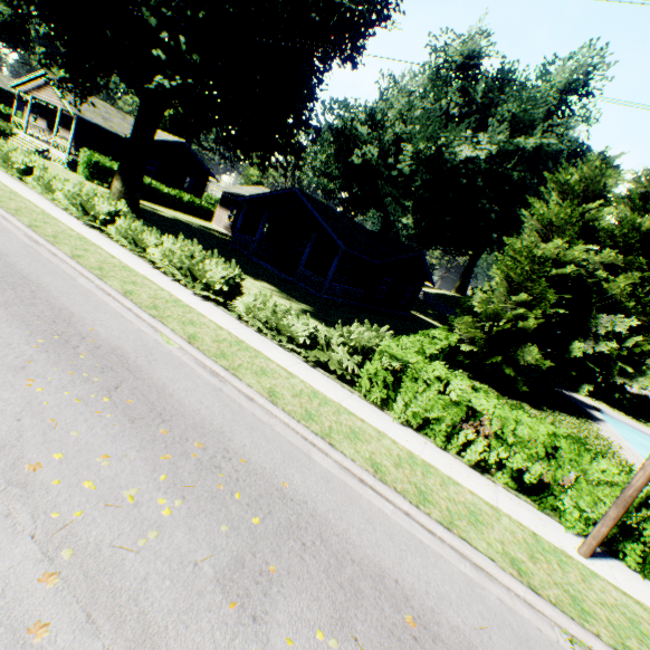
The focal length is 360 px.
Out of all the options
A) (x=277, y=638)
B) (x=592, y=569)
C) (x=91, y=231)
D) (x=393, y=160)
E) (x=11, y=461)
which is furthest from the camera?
(x=393, y=160)

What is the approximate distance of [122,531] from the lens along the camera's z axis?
147 inches

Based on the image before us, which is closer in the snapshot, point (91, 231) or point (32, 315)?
point (32, 315)

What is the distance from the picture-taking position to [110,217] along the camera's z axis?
1486 centimetres

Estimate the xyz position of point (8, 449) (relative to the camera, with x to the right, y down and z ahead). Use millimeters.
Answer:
(-3699, 1454, 4032)

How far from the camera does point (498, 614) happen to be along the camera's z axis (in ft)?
16.3

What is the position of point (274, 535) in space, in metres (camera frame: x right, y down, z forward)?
(-0.66, 2.71, 4.55)

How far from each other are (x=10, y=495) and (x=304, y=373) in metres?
6.82

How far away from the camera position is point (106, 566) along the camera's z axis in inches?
132

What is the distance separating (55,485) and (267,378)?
497 centimetres

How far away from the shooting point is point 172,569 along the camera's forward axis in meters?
3.61

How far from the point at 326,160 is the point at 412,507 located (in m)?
41.2

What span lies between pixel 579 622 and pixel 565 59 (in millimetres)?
37015

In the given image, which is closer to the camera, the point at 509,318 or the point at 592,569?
the point at 592,569

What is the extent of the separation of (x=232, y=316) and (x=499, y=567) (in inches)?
370

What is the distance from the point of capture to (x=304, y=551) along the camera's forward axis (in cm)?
453

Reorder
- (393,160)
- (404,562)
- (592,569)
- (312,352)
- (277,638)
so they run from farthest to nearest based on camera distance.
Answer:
(393,160) > (312,352) > (592,569) > (404,562) > (277,638)

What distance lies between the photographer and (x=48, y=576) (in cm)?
308

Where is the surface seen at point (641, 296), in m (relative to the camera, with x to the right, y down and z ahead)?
(28.37, -2.53, 33.12)

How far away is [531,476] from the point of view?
8236mm

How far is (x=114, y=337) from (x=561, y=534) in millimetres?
10288

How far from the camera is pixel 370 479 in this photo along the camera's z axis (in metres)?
6.48

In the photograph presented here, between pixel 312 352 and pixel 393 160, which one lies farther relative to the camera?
pixel 393 160
